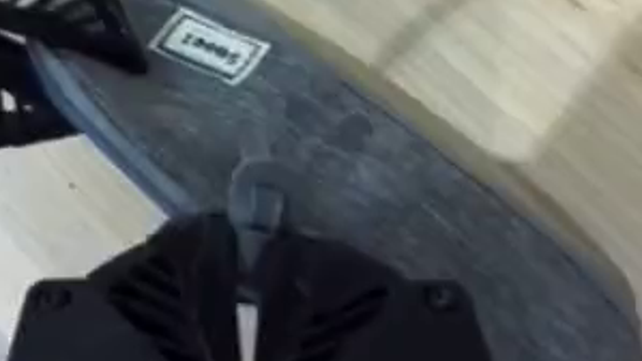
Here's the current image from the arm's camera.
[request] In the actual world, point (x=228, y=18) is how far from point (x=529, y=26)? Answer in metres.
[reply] My estimate is 0.100 metres.
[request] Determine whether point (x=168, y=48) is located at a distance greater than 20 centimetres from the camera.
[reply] Yep
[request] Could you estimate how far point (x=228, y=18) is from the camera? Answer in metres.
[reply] Approximately 0.271 metres.
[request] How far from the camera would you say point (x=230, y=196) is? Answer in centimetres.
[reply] 20.2 centimetres from the camera.
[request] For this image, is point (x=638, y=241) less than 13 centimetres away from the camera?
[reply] Nope
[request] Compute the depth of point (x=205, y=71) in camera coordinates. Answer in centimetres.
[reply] Close to 25.4 centimetres.
